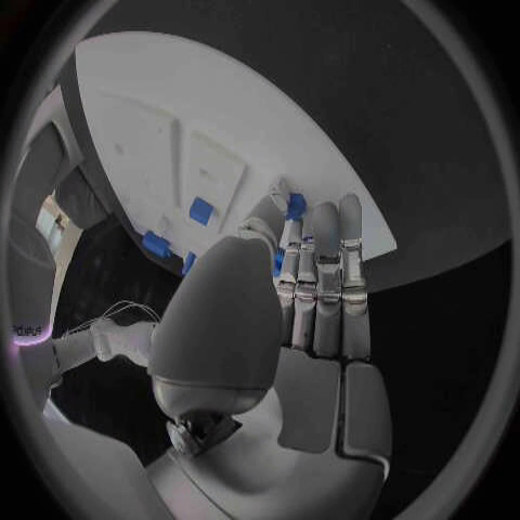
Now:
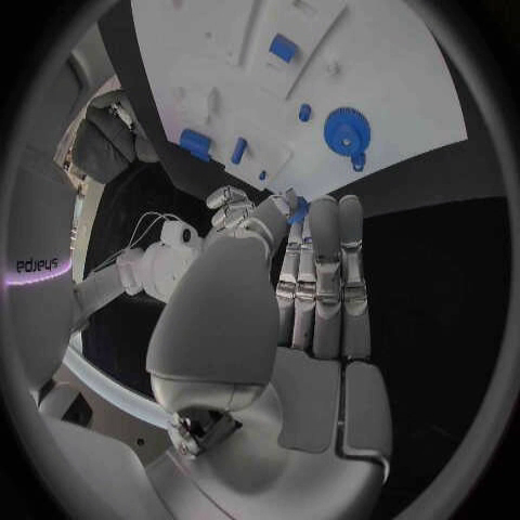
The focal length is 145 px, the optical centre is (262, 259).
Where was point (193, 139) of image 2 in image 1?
[154, 242]
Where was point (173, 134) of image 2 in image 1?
[139, 229]
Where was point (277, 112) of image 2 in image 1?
[214, 240]
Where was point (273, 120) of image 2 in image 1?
[213, 245]
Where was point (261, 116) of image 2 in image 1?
[203, 241]
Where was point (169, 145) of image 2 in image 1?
[136, 234]
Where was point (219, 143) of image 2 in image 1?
[176, 246]
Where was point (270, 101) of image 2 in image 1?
[206, 233]
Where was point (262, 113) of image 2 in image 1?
[203, 239]
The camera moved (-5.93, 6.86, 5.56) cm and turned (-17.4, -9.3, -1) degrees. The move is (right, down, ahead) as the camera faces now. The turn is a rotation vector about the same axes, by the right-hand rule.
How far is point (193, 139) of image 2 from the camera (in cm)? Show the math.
In image 1: (154, 242)
Lens distortion: too large to triangulate
Depth ≈ 22.5 cm
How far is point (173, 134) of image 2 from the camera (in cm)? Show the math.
In image 1: (139, 229)
Lens distortion: too large to triangulate
Depth ≈ 24.5 cm
